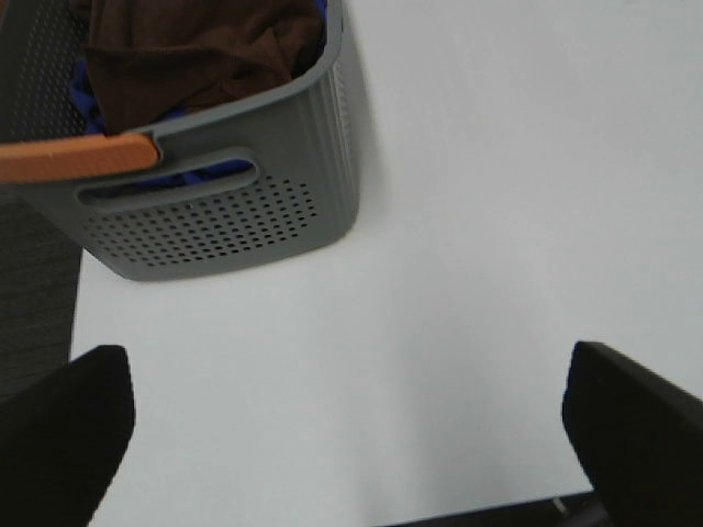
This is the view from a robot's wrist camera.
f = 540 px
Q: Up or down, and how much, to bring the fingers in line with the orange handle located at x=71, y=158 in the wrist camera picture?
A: up by 0.4cm
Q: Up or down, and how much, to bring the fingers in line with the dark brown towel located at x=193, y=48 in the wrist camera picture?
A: up by 6.0cm
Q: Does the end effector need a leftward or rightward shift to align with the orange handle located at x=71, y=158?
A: left
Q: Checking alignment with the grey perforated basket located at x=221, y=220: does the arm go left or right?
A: left
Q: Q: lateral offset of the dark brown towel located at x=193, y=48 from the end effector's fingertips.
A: left by 12.0cm
